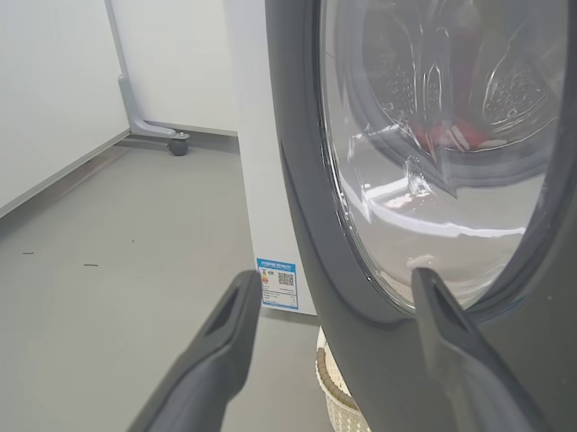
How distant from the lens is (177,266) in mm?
674

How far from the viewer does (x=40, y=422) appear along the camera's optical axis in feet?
1.47

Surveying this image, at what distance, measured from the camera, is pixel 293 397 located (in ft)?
1.72

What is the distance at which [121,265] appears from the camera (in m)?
0.65

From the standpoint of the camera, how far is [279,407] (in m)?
0.51

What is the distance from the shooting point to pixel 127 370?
51.7cm

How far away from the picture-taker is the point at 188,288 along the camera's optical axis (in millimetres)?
641

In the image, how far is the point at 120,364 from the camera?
521mm

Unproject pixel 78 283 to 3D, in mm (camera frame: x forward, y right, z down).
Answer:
(609, -320, 104)

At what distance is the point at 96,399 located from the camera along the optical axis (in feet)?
1.58
